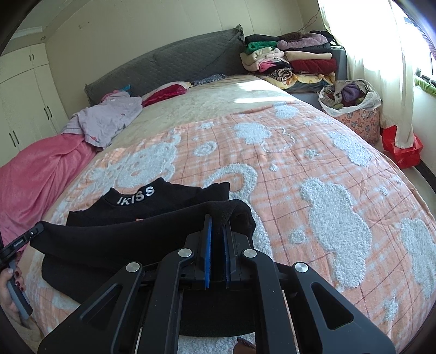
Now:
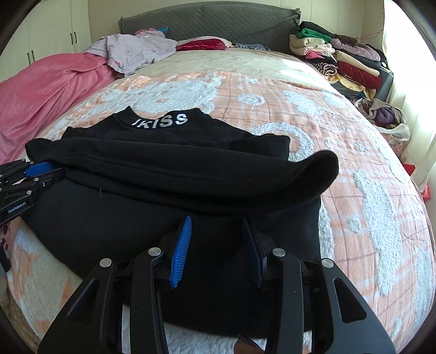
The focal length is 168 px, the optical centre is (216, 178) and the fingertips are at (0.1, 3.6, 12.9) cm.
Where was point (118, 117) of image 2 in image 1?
[106, 199]
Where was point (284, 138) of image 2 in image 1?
[224, 186]
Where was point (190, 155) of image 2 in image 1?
[151, 225]
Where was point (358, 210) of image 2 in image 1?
[302, 221]
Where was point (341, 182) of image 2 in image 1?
[284, 201]
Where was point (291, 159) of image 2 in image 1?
[236, 197]
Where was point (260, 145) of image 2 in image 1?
[206, 196]
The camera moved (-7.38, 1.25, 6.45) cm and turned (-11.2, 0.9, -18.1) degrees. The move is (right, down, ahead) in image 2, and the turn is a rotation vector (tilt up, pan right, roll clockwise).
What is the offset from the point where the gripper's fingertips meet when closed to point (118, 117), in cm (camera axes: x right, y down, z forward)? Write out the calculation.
Match in image 1: (106, 199)
Lens distortion: too large to triangulate
Depth by eye ≈ 24.1 cm
Right of the camera ≈ -17.2 cm
Down from the camera ≈ -10.6 cm
Offset = (right, down, depth) − fingertips = (-17.2, -10.6, 24.1) − (0.1, 3.6, 12.9) = (-17.3, -14.2, 11.2) cm
Is that point where the fingertips would close? no
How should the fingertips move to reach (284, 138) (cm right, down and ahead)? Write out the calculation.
Match in image 1: (224, 186)
Lens distortion: too large to triangulate
Depth by eye ≈ 19.0 cm
Right of the camera ≈ 8.4 cm
Down from the camera ≈ -4.9 cm
Offset = (right, down, depth) − fingertips = (8.4, -4.9, 19.0) − (0.1, 3.6, 12.9) = (8.3, -8.5, 6.1) cm
Is that point where the fingertips would close? no
